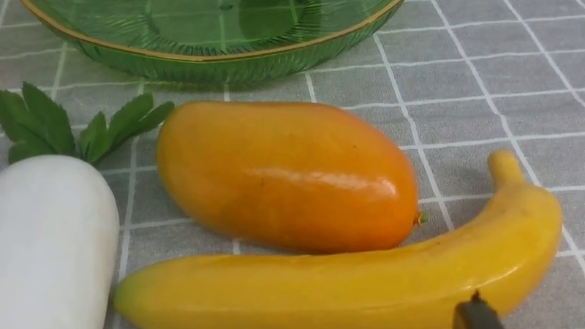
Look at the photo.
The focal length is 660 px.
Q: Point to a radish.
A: (21,295)
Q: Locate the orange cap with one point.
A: I'd need a view that shows the orange cap, and this one doesn't.
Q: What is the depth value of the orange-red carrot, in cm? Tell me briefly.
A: I don't see any orange-red carrot in this image.
